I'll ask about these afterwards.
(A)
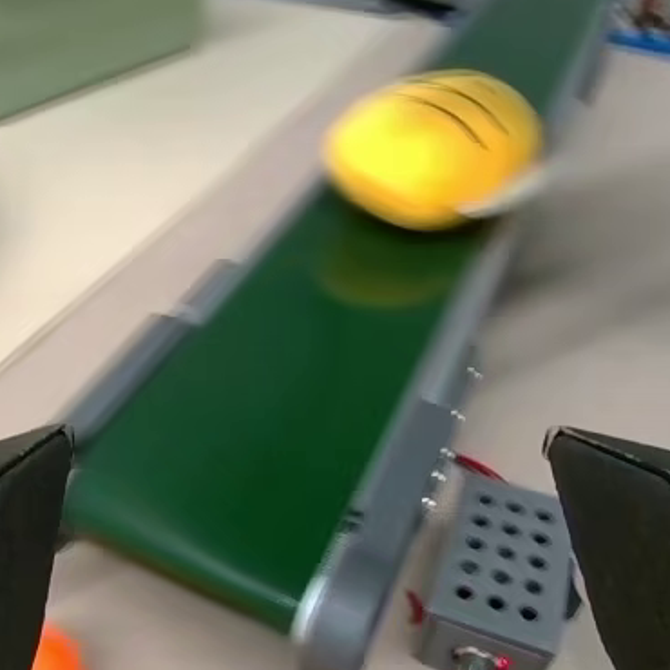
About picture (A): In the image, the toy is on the right.
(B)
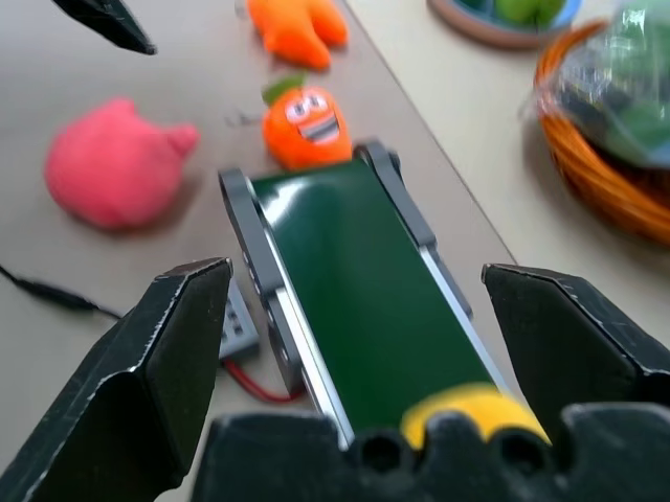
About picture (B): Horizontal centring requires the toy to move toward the right.
